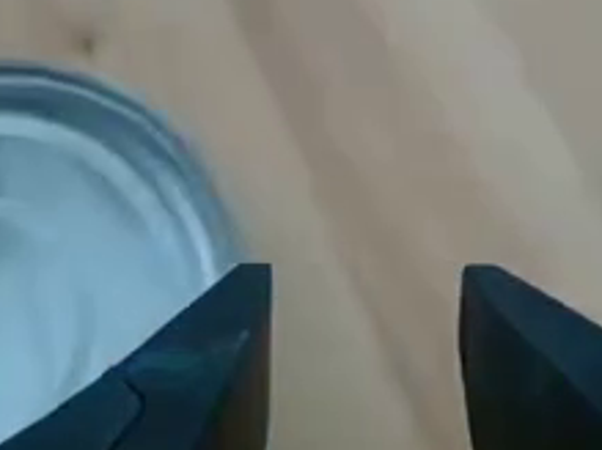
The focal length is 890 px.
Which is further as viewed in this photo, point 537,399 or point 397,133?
point 397,133

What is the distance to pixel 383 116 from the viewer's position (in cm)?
16.7

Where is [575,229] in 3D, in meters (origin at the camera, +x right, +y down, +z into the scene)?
(0.048, 0.000, 0.157)

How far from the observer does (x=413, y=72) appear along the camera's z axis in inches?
6.66

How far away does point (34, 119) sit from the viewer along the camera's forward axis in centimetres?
15.2

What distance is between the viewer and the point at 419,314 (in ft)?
0.507

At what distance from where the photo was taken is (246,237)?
160 mm

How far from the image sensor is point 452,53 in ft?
0.557

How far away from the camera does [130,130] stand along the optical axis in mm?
152

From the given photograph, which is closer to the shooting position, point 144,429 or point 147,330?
point 144,429

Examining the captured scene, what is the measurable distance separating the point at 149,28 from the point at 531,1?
0.249 feet

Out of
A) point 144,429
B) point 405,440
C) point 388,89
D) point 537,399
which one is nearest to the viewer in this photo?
point 144,429

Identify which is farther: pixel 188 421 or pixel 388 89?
pixel 388 89

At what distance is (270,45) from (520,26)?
49mm

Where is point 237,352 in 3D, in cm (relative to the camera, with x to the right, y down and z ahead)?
(-0.6, 1.1, 8.0)

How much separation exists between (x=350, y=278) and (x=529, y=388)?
71 millimetres

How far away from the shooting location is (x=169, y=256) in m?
0.152

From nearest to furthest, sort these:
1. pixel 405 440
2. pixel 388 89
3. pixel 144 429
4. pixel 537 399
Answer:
pixel 144 429
pixel 537 399
pixel 405 440
pixel 388 89

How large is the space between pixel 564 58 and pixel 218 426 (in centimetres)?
12.2

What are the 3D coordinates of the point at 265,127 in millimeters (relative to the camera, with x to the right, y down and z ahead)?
(-7, -19, 168)

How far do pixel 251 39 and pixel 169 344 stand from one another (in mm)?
105

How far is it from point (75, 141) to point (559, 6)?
0.314 ft

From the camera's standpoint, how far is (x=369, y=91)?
0.553 ft
